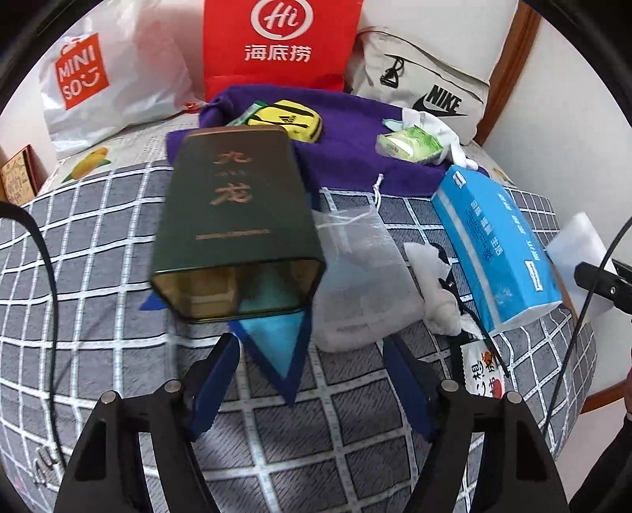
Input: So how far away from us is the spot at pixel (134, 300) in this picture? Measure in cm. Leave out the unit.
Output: 12.7
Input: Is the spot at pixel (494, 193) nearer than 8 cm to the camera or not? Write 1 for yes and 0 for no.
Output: 0
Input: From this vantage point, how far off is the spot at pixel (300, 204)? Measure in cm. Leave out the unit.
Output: 11.3
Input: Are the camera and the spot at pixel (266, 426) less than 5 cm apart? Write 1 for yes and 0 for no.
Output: 0
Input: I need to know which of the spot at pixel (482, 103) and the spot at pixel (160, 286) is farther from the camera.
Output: spot at pixel (482, 103)
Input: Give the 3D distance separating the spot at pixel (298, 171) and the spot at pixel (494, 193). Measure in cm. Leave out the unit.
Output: 19.0
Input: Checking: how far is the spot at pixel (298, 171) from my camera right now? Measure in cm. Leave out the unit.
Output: 13.0
